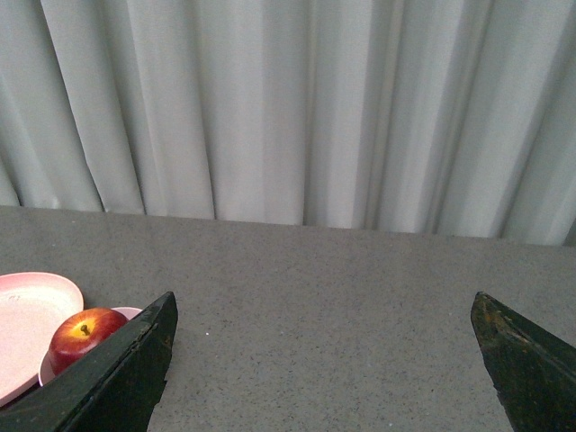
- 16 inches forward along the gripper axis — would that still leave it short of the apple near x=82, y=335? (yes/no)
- no
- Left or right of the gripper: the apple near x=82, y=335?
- It's left for the apple near x=82, y=335.
